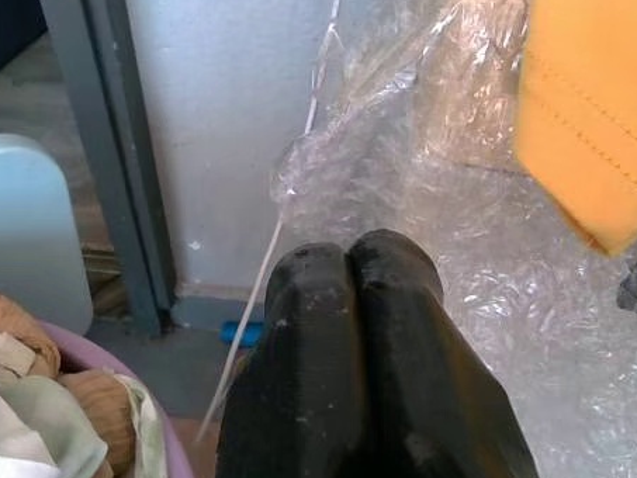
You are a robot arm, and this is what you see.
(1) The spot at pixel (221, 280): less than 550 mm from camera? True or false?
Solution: False.
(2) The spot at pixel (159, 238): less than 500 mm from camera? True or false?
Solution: False.
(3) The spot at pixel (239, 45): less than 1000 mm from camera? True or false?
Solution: True.
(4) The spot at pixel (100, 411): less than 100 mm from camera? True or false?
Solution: False.
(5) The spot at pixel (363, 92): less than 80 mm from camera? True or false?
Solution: False.
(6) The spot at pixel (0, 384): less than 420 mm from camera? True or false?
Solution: True.
